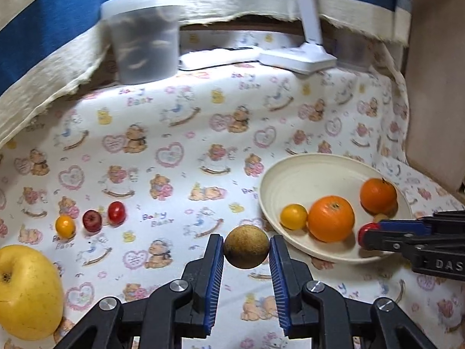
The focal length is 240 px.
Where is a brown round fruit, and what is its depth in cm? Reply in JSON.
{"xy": [245, 245], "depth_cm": 11.4}
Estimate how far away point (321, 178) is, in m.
0.328
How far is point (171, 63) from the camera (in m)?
0.246
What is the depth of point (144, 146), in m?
0.261
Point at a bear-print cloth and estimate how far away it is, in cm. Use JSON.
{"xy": [184, 148], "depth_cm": 28.6}
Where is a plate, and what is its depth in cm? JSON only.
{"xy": [305, 178], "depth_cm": 32.7}
